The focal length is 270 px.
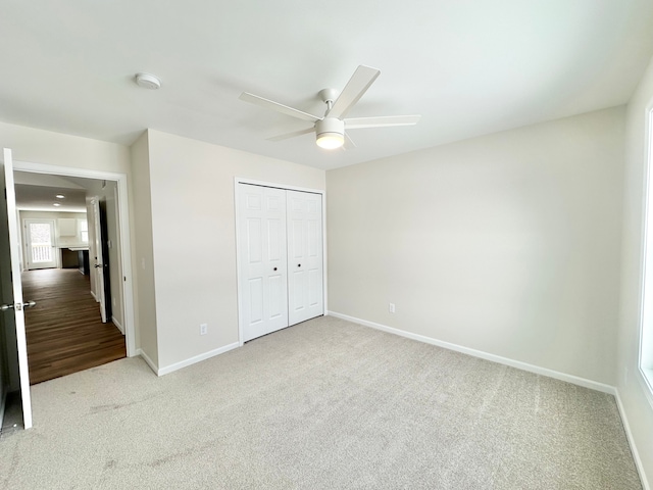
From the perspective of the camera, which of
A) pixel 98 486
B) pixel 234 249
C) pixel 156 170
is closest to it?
pixel 98 486

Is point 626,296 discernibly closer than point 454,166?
Yes

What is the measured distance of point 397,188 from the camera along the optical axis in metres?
3.51

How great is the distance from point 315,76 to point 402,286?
267 centimetres

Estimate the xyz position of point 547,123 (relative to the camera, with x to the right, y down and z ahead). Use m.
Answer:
(2.03, -1.12, 2.44)

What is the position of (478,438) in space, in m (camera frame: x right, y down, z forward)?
(1.02, 1.31, 1.80)

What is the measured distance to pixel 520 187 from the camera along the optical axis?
2.59m

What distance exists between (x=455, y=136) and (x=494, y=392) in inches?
97.8

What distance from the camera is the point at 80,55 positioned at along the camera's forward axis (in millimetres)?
1463

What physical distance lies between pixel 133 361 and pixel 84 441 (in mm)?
1192

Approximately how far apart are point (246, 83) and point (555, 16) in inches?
66.2

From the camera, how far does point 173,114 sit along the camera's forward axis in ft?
7.24

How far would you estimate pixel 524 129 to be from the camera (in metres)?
2.55

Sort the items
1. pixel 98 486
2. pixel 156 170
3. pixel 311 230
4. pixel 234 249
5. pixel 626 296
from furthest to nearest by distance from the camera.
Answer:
pixel 311 230
pixel 234 249
pixel 156 170
pixel 626 296
pixel 98 486

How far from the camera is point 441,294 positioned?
318 cm

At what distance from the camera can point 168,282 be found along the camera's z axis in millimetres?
2670

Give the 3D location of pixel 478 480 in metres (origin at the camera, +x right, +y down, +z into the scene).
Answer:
(0.86, 1.33, 1.50)

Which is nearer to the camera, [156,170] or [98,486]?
[98,486]

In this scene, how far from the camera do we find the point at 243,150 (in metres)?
3.22

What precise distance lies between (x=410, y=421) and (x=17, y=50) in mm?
3293

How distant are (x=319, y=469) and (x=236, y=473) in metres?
0.49

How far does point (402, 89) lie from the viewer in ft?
6.11

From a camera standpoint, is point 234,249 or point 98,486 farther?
point 234,249
